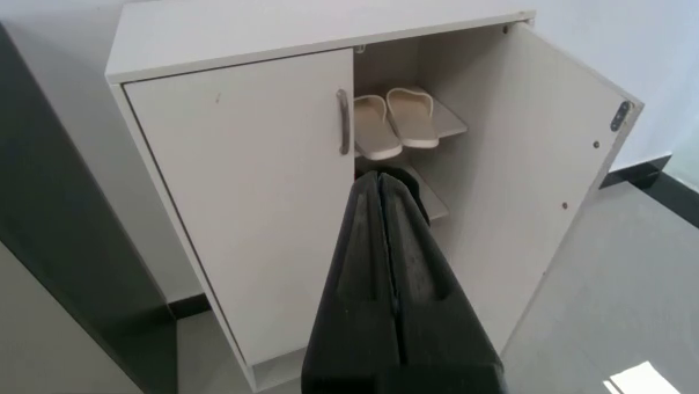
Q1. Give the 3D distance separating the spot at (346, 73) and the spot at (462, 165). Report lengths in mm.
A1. 378 millimetres

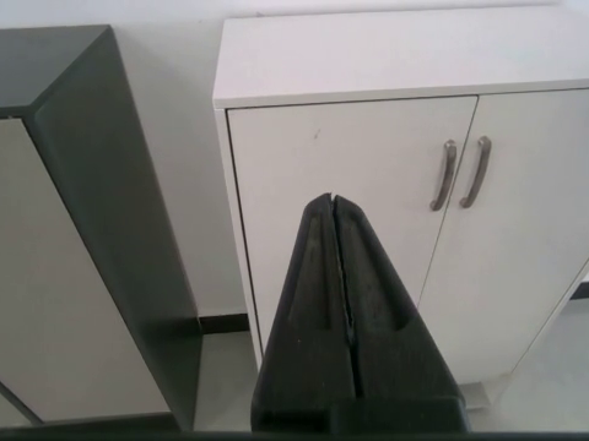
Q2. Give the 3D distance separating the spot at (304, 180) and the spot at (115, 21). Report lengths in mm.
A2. 398 millimetres

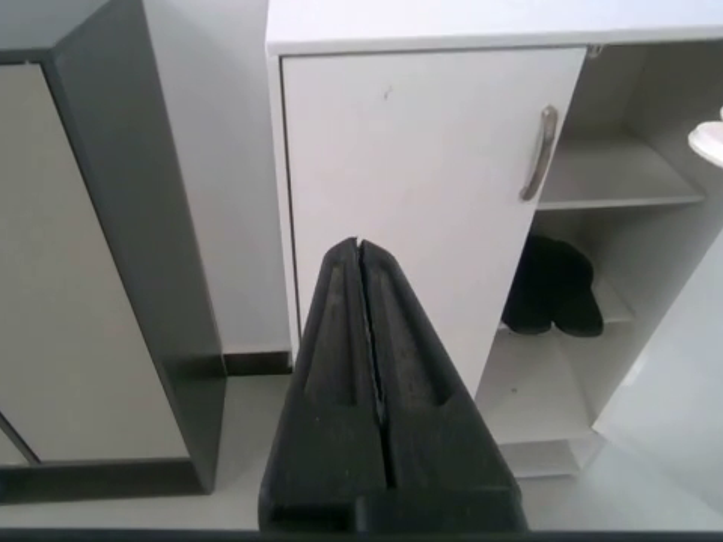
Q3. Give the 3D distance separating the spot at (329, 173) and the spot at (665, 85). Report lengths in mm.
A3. 540 millimetres

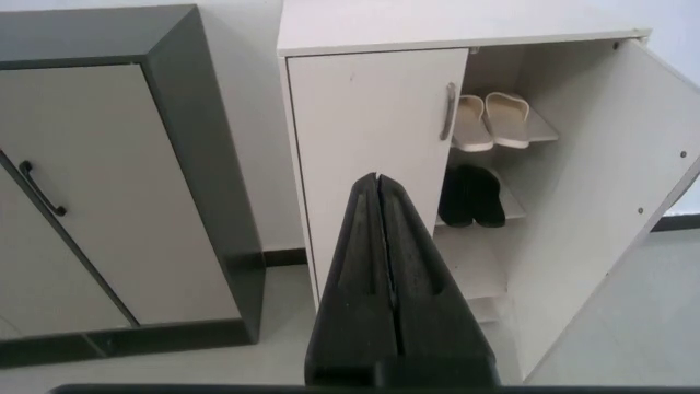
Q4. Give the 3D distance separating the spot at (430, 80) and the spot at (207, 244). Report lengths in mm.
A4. 523 millimetres

